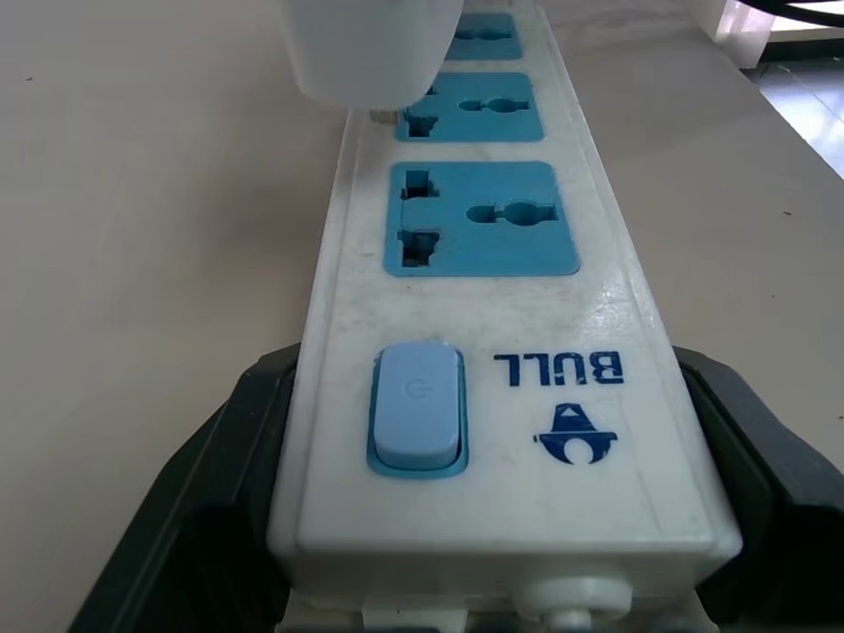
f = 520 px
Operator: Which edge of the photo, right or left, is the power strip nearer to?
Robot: Right
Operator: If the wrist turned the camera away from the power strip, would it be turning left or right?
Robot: Left
